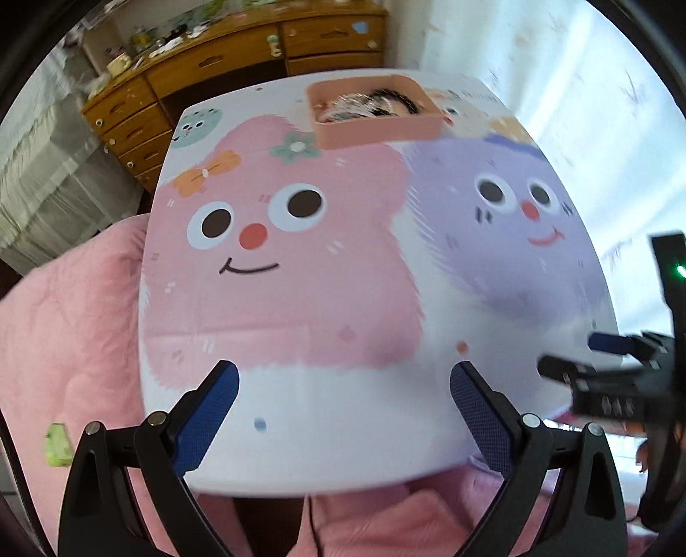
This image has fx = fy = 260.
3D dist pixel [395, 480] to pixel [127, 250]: 644 mm
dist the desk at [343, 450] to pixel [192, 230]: 305 mm
